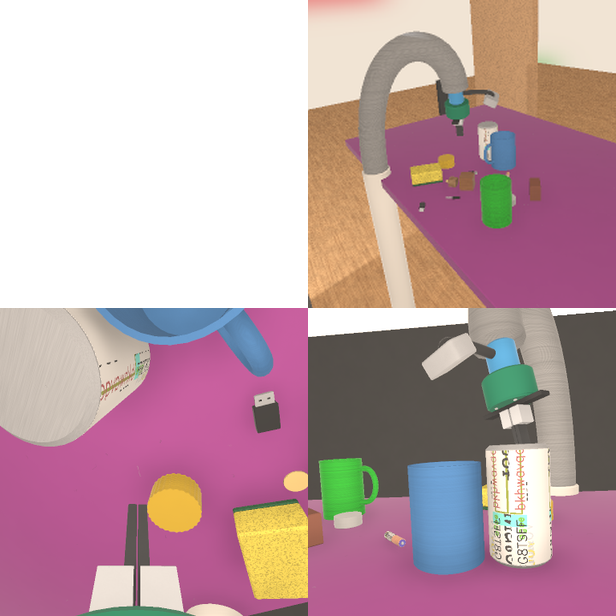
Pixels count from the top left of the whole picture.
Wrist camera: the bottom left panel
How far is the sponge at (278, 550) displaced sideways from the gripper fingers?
That's 12.7 centimetres right.
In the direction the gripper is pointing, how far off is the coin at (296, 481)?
Estimated 6.8 centimetres.
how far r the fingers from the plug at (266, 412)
13.3 centimetres from the fingertips.
